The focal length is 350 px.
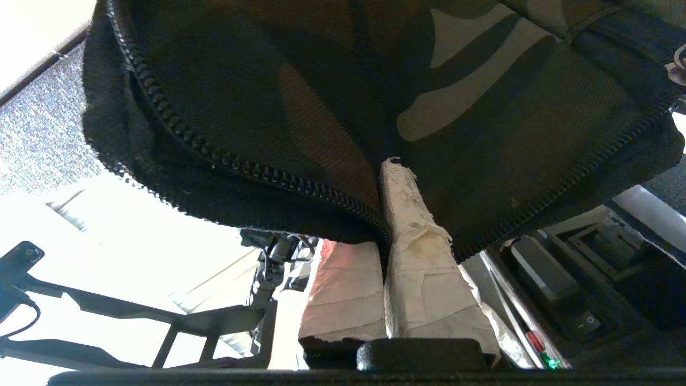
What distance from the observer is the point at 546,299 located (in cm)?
35.5

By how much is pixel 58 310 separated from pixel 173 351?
13.7 centimetres

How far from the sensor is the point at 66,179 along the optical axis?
28.62 inches

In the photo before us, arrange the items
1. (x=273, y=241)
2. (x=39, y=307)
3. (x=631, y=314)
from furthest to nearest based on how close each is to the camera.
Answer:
(x=273, y=241) → (x=39, y=307) → (x=631, y=314)

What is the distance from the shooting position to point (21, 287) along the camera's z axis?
380mm

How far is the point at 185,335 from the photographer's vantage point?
17.67 inches

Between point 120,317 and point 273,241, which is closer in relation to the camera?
point 120,317

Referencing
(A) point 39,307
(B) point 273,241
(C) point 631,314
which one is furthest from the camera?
(B) point 273,241

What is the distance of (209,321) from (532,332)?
1.254 feet

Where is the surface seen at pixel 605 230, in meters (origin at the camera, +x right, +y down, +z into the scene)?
(0.307, 0.041, 0.402)

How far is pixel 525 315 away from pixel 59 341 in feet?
1.63

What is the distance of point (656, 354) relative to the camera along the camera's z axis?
0.932ft

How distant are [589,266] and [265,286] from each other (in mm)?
588

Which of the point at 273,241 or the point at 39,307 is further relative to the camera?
the point at 273,241

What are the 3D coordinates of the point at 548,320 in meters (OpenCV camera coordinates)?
(0.201, 0.123, 0.339)

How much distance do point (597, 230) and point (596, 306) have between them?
121 millimetres

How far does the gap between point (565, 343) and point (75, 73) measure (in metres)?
0.84

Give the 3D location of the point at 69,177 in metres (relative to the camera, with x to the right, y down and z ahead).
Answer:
(-0.582, -0.040, 0.724)

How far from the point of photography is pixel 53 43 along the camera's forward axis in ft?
1.91

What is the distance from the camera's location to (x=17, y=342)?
1.154 feet

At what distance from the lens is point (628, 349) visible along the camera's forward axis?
292 millimetres

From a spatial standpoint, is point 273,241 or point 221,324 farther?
point 273,241

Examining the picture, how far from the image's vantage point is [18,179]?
71.8cm
